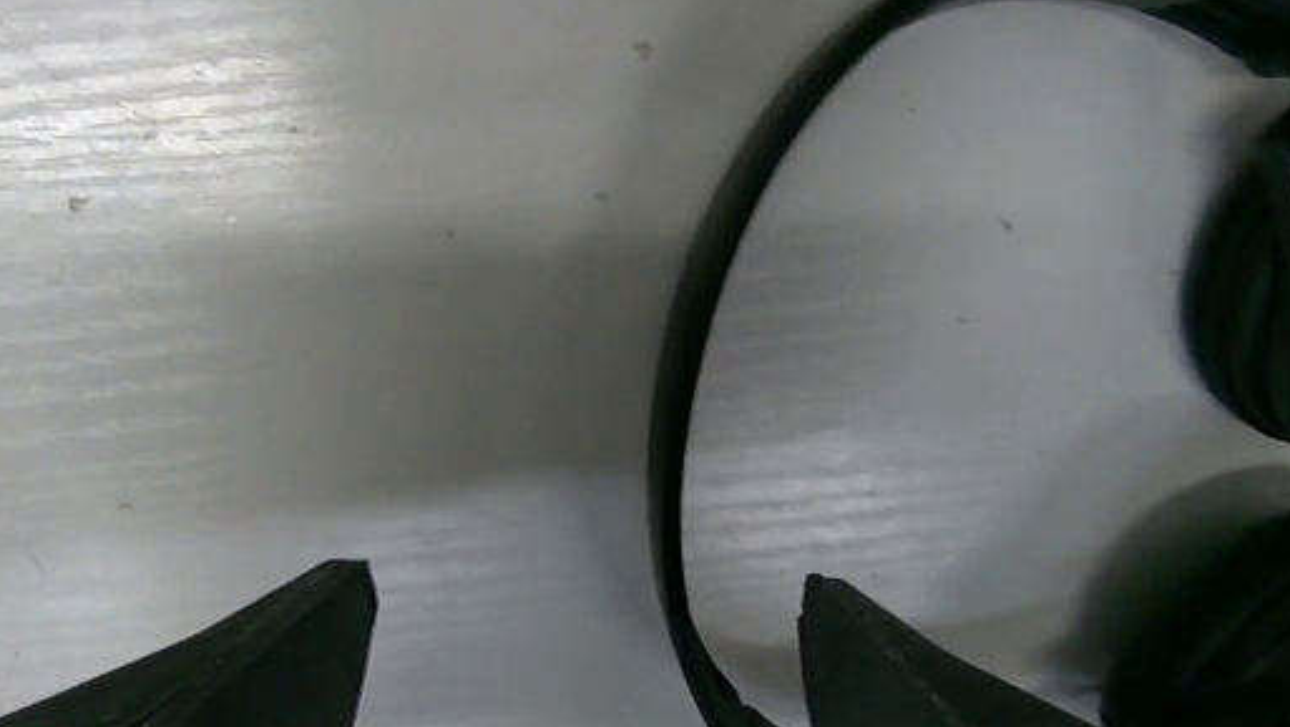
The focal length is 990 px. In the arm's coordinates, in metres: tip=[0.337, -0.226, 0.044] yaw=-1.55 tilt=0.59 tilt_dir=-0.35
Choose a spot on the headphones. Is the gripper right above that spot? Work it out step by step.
Headphones: at (1268, 672)
Spot straight below the gripper: (544, 513)
Offset right in the picture ≈ 0.121 m
Offset up in the picture ≈ -0.024 m
Picture right, in the arm's axes = (cos(yaw), sin(yaw)) = (cos(-1.55), sin(-1.55)) = (0.021, -1.000)
Picture up, in the arm's axes = (-sin(yaw), cos(yaw)) = (1.000, 0.021)
Move = offset right * picture right + offset up * picture up = 0.121 * (0.021, -1.000) + (-0.024) * (1.000, 0.021) = (-0.021, -0.122) m
New position = tip + move = (0.337, -0.226) + (-0.021, -0.122) = (0.316, -0.348) m
Distance to move = sqrt((-0.021)^2 + (-0.122)^2) = 0.124 m
Lined up (within 0.02 m)? 0.124 >= 0.02, so no
